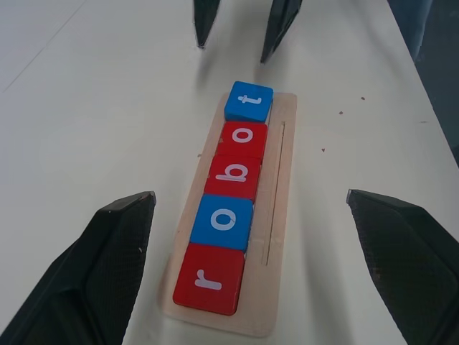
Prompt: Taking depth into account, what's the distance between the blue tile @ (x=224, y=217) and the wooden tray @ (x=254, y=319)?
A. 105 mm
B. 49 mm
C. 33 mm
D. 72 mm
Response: B

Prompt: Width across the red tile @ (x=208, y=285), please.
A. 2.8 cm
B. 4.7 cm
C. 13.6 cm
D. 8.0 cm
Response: A

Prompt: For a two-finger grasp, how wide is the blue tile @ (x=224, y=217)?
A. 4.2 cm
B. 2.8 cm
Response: B

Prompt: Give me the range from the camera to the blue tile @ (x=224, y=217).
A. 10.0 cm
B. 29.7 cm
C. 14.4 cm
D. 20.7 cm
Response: C

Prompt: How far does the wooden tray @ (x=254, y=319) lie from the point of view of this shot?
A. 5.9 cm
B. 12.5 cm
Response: B

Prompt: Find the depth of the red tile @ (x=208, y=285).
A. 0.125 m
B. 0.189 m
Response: A

